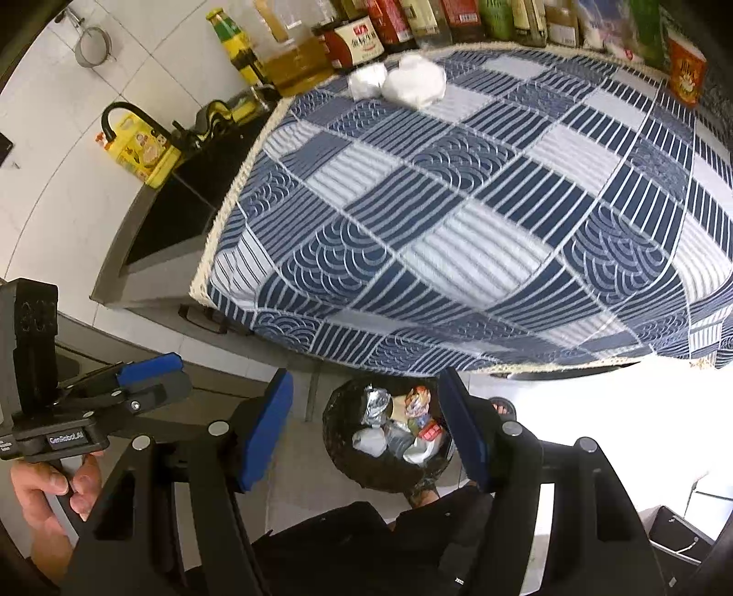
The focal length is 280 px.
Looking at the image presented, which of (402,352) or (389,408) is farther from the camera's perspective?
(389,408)

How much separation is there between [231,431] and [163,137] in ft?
2.839

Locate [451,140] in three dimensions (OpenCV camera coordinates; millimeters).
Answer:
(81, -152, 220)

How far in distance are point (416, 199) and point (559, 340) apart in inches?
7.52

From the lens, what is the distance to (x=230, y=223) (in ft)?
0.961

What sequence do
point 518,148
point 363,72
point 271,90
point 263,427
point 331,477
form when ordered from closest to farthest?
point 263,427, point 518,148, point 363,72, point 271,90, point 331,477

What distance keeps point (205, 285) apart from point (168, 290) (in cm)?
10.9

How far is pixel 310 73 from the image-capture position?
37.9 cm

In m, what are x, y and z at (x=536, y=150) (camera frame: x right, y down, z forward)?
(0.148, -0.133, 0.182)

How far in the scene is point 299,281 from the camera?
22.4 cm

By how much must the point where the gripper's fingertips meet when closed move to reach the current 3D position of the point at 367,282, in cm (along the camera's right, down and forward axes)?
(0.2, -5.3, 7.2)

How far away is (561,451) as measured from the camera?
6.4cm

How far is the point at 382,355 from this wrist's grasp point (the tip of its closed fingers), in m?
0.235

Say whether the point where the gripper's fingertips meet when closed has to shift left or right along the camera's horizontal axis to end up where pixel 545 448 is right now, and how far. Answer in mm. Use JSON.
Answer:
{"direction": "right", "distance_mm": 57}

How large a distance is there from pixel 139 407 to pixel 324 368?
105.4cm

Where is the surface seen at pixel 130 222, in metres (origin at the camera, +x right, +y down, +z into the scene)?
(-0.613, -0.220, 0.536)

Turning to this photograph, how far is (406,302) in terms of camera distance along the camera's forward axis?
21.2 cm

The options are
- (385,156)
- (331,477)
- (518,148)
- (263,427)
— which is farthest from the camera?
(331,477)

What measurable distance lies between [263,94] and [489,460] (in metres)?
0.637

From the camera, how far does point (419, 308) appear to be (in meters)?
0.217

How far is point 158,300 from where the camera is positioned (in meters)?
0.347

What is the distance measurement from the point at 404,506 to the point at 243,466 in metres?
1.050

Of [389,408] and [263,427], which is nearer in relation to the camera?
[263,427]

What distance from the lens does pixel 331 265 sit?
8.41 inches

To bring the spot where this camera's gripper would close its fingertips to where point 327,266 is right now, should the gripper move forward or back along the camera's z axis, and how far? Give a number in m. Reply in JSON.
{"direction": "forward", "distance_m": 0.085}

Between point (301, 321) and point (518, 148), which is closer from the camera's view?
point (518, 148)

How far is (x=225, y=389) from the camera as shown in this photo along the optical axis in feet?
2.965
